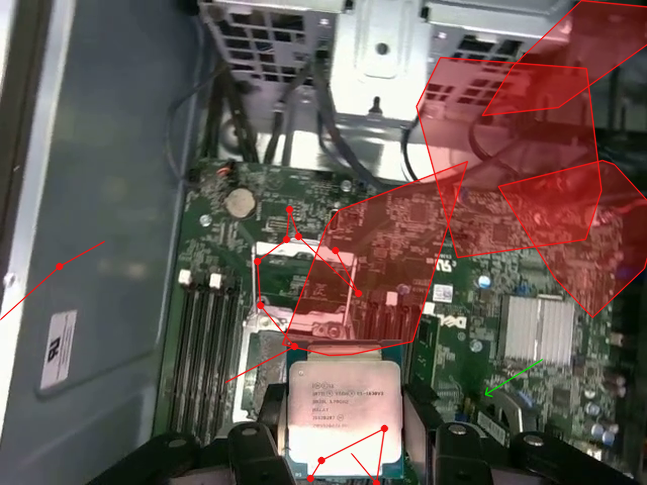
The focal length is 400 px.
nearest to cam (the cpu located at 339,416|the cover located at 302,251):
the cpu
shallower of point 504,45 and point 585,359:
point 504,45
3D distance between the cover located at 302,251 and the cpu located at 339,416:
14.1cm
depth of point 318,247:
27.7cm
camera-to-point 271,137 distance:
29.6cm
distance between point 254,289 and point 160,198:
8.3cm
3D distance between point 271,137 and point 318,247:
9.0cm
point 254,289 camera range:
27.0cm
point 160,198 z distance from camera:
24.7cm
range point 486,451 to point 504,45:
20.4cm
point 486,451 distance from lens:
10.8cm
